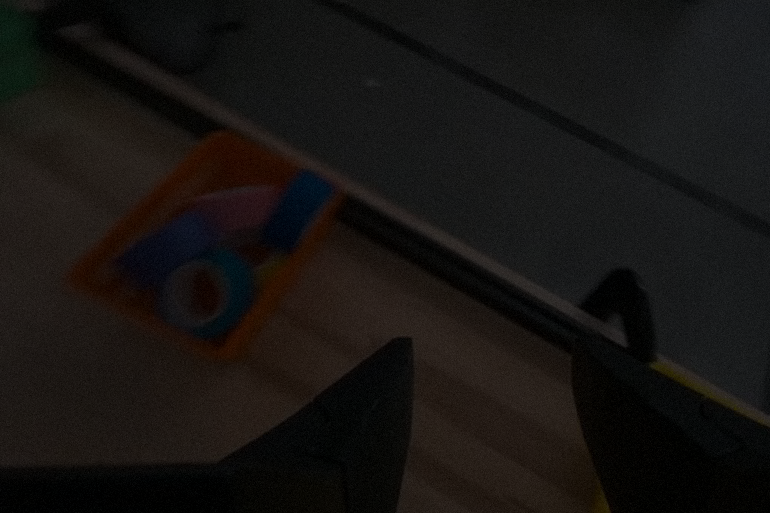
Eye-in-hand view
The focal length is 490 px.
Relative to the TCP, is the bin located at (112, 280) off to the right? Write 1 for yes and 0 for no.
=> 0
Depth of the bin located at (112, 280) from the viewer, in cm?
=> 31.7 centimeters
